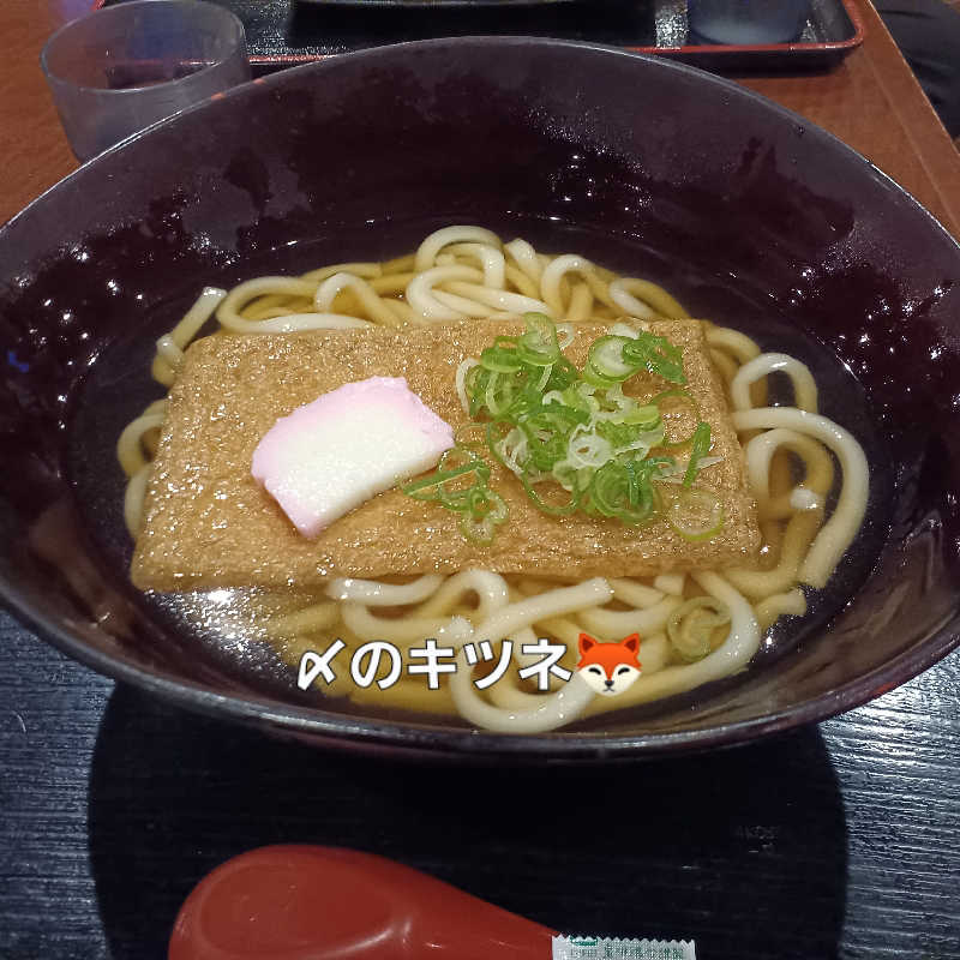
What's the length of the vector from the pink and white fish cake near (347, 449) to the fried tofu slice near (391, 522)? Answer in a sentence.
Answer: It's about 2.0cm.
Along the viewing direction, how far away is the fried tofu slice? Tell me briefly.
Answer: 27.3cm or so.
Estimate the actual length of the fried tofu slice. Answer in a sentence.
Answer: It measures roughly 13.2cm.
